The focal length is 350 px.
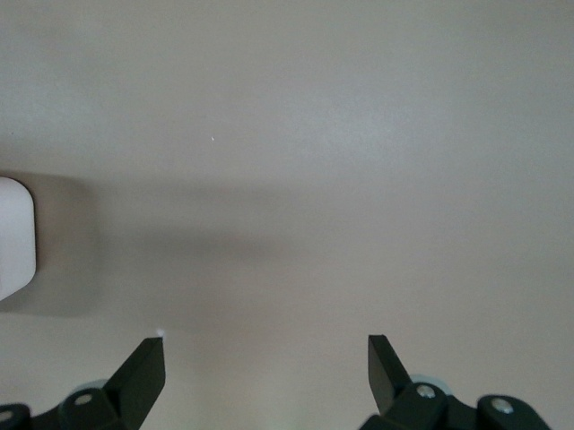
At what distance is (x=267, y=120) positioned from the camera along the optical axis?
560mm

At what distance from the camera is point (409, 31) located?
1.744 ft

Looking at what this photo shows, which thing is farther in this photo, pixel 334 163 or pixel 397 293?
pixel 397 293

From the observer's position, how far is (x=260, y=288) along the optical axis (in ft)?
2.002

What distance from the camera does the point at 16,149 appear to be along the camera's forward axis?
1.891 ft

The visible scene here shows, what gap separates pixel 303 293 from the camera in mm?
610

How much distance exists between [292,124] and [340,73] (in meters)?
0.107

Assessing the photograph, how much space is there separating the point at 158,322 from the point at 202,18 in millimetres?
520

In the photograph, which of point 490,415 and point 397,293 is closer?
point 490,415

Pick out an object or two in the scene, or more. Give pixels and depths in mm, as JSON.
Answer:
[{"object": "box", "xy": [13, 238], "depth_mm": 534}]

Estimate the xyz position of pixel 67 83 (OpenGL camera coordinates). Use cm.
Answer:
(-35.8, 21.5, -55.6)

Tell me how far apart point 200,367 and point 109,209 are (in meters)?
0.330

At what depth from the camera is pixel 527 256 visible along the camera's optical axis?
589 mm

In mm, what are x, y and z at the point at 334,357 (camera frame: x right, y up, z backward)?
(82, -258, -631)

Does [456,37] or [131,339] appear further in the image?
[131,339]

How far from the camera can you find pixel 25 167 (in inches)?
22.90

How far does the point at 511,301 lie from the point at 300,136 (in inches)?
18.42

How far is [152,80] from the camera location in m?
0.553
